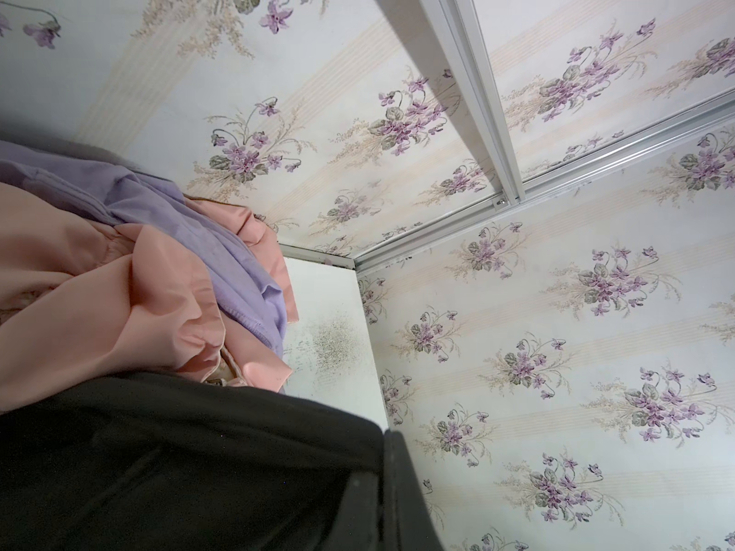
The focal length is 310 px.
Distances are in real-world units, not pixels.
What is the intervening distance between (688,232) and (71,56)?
81.8cm

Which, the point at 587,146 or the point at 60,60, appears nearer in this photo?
the point at 60,60

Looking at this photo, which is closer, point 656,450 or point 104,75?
point 104,75

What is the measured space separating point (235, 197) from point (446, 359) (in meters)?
0.531

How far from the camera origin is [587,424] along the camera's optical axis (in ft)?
1.839

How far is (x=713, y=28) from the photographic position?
34.8cm

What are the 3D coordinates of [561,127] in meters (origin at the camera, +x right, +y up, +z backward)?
(0.308, 0.219, -0.470)

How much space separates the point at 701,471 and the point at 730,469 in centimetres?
3.6

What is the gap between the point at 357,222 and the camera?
24.58 inches

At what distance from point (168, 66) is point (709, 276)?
0.786 meters

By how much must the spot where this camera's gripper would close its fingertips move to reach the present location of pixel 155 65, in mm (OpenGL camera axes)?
(-178, 212, -169)

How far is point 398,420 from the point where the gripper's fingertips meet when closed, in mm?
718

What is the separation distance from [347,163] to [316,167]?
45 mm

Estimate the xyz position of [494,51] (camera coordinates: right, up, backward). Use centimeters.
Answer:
(13.9, 22.7, -32.5)

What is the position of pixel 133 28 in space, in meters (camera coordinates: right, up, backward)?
(-0.173, 0.172, -0.238)

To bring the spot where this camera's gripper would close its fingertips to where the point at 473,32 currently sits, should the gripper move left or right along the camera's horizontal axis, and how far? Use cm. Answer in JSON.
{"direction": "right", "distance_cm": 7.4}

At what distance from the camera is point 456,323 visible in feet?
2.279

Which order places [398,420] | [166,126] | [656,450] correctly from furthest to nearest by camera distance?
[398,420]
[656,450]
[166,126]

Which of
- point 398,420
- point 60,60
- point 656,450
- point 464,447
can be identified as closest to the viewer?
point 60,60

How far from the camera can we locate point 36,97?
25.8 cm

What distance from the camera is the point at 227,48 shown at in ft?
0.878

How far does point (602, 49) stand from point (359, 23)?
30.0 cm

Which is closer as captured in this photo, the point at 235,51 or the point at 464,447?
the point at 235,51

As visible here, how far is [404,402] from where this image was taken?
74.8cm

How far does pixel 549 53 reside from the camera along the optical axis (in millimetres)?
342

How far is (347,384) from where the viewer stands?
0.598 m

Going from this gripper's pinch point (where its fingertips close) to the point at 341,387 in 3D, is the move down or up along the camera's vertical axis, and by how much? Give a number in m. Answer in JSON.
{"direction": "down", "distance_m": 0.144}
